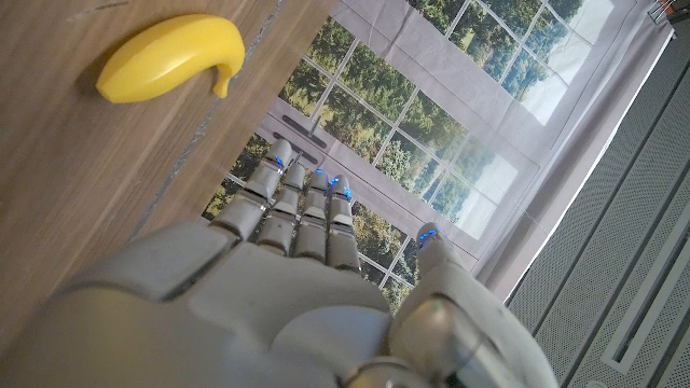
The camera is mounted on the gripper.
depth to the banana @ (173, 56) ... 17.5 cm
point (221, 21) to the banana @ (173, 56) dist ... 6.3 cm
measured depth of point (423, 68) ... 66.0 cm
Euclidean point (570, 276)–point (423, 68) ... 129.4 cm
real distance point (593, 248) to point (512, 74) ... 106.8 cm
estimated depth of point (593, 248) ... 121.5 cm
